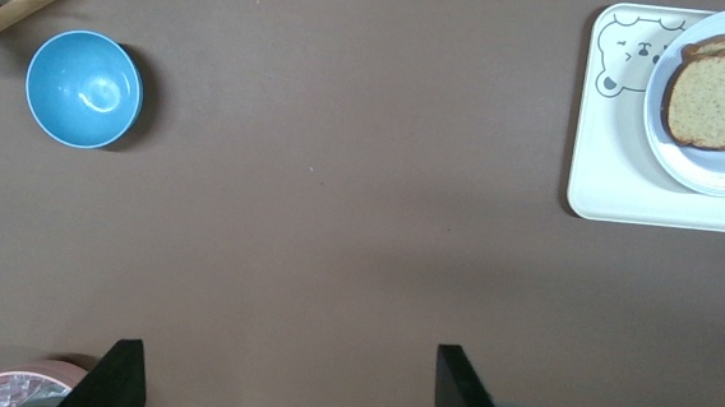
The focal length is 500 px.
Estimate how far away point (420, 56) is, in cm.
61.2
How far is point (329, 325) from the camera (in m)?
0.655
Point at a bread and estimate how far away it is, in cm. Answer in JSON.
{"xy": [702, 101], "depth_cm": 55.6}
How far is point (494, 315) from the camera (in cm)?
65.0
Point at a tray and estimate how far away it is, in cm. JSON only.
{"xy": [613, 165], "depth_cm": 62.3}
